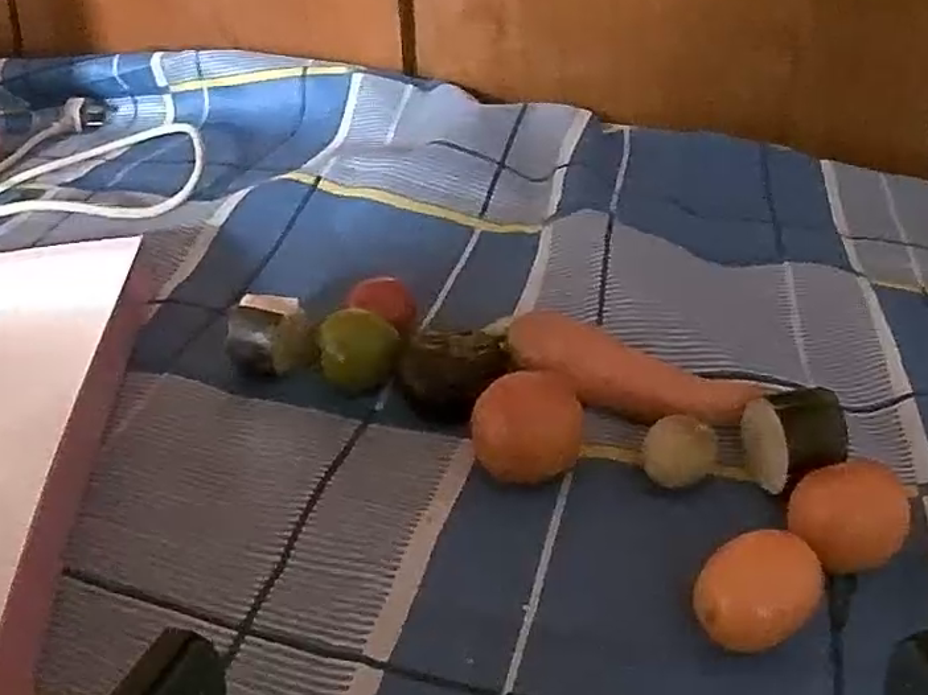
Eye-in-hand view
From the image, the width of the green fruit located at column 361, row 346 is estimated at three centimetres.
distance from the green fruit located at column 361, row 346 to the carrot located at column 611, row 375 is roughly ten centimetres
